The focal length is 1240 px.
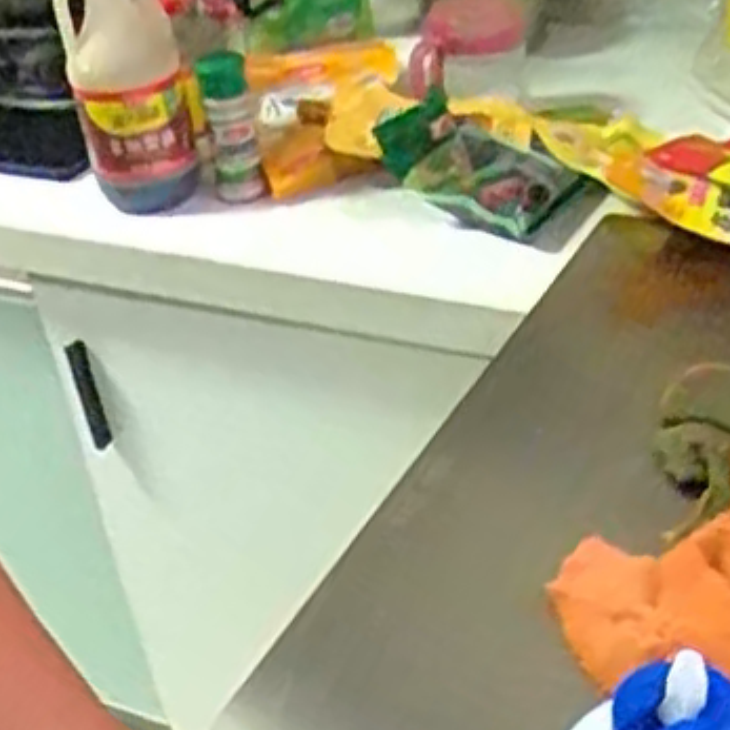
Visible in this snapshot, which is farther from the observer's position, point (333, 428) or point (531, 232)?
point (333, 428)

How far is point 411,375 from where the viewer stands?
92.4cm

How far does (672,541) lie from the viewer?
61.5cm

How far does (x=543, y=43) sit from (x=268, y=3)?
308 millimetres

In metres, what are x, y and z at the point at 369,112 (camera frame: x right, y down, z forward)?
(0.004, -0.210, 1.036)

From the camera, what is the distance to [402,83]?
1078 mm

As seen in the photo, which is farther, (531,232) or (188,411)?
(188,411)

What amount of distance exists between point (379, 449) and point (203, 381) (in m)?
0.17

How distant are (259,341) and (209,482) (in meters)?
0.17

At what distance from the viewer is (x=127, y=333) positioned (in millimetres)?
1073

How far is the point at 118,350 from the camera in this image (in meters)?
1.09

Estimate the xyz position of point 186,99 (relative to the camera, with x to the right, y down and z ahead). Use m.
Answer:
(-0.140, -0.209, 0.990)

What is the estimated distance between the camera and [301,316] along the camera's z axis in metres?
0.95

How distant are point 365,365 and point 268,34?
13.90 inches

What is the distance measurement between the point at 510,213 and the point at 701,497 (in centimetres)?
33.0

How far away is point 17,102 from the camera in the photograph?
4.023 ft

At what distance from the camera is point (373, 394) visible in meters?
0.96

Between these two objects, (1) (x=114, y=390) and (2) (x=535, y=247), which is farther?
(1) (x=114, y=390)

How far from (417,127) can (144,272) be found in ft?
0.80

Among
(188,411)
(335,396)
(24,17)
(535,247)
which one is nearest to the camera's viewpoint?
(535,247)

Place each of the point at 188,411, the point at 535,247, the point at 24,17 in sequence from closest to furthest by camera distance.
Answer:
the point at 535,247
the point at 188,411
the point at 24,17

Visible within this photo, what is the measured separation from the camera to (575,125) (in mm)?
1034

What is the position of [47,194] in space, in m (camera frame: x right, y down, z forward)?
(-0.277, -0.149, 1.103)
